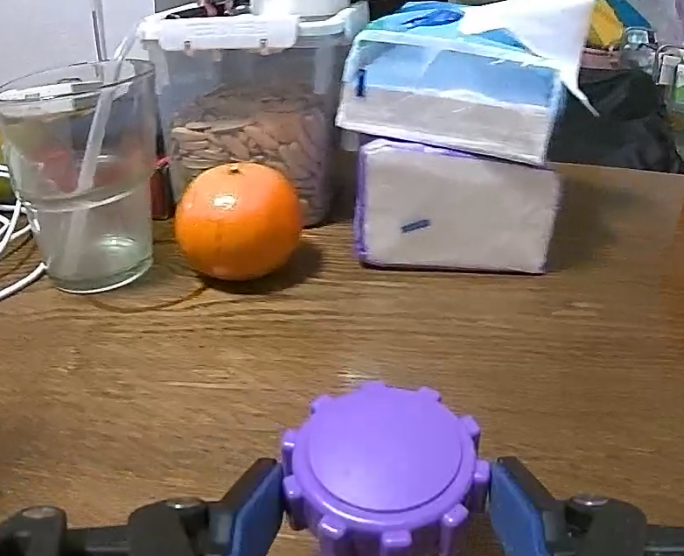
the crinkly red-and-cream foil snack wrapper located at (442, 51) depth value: not in frame
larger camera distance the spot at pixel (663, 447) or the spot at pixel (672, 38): the spot at pixel (672, 38)
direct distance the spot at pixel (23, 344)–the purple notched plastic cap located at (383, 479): 216 mm
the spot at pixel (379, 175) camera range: 314 mm
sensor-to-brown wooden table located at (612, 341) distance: 283 mm
